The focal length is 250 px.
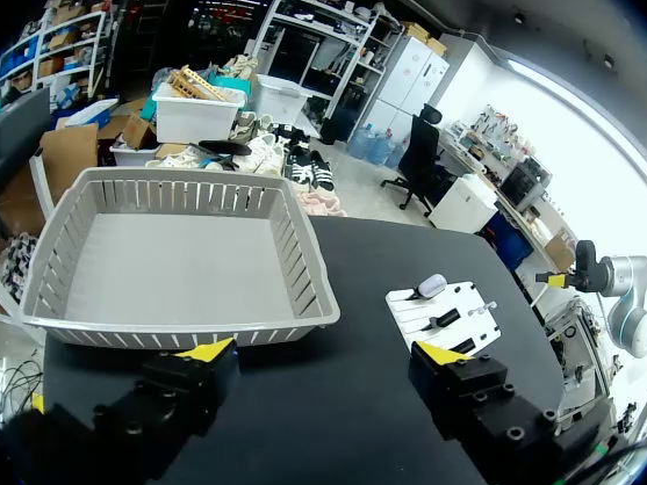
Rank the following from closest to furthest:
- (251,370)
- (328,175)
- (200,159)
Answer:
1. (251,370)
2. (200,159)
3. (328,175)

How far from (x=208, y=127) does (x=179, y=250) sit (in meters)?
0.838

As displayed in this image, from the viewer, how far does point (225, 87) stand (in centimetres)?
105.7

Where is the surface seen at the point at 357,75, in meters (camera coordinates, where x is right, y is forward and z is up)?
(0.441, 2.737, 2.259)

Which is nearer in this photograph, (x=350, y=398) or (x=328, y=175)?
(x=350, y=398)

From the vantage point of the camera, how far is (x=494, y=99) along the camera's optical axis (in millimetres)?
2610

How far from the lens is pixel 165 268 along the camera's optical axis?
273mm

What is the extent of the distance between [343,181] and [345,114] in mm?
1262

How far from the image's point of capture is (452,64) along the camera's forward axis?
257.2 cm

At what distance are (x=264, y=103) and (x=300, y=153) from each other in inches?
18.08

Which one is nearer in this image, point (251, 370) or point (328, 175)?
point (251, 370)

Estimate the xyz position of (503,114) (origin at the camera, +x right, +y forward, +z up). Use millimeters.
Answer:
(2630, 2516, 1937)

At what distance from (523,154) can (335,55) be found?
288.3cm

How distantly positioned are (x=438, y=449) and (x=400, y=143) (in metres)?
3.585

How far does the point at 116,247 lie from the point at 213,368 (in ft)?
1.015

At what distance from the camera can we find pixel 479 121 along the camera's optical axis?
9.536 feet

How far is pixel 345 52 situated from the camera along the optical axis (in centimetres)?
254.3

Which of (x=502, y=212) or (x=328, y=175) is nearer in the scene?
(x=328, y=175)

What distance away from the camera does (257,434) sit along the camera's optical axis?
0.597 feet

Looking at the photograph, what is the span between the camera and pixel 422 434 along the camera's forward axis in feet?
0.756

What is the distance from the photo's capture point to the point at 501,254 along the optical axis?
239.2 centimetres

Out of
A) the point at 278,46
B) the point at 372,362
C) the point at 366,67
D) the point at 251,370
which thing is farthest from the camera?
the point at 366,67

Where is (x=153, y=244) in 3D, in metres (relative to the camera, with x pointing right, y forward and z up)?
(-0.240, 0.287, 0.000)
